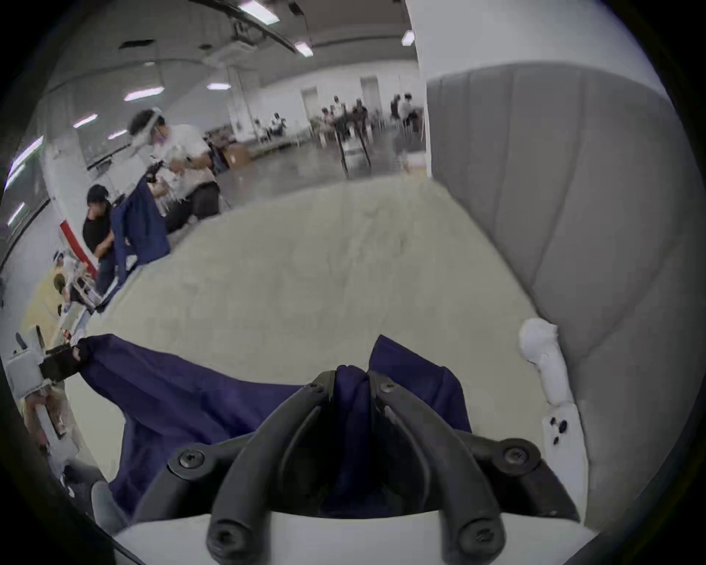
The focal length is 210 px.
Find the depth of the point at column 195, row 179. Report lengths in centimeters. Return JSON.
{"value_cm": 95.2}
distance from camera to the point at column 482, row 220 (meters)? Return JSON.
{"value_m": 0.416}
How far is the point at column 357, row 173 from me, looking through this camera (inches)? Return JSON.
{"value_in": 99.2}
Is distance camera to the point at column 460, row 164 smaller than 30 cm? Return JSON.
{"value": false}
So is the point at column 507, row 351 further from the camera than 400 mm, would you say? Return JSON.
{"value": false}
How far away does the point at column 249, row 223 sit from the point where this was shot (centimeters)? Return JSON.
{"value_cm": 67.0}
